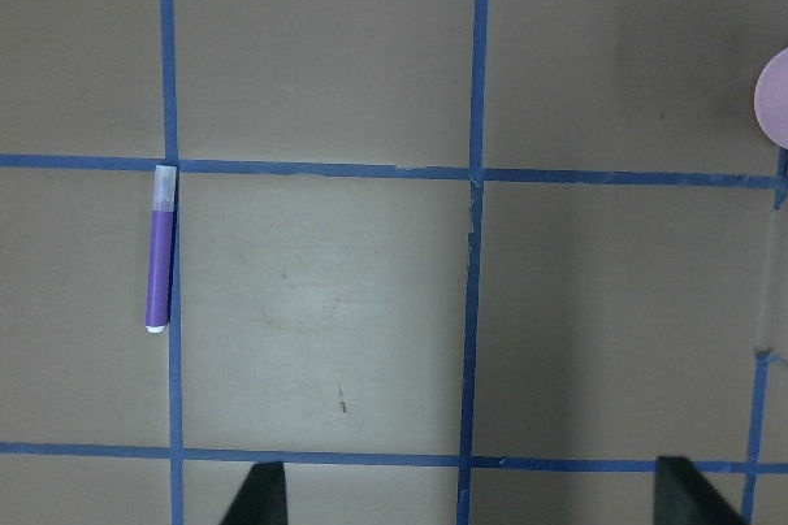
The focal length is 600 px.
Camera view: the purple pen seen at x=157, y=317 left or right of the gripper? The answer is left.
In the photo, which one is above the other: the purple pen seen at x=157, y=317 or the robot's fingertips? In the photo, the purple pen seen at x=157, y=317 is above the robot's fingertips.
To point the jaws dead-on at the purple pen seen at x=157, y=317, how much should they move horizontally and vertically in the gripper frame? The gripper should go 22.4cm to the left and 2.8cm down.
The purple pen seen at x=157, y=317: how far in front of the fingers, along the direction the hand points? Looks like 31.8cm.
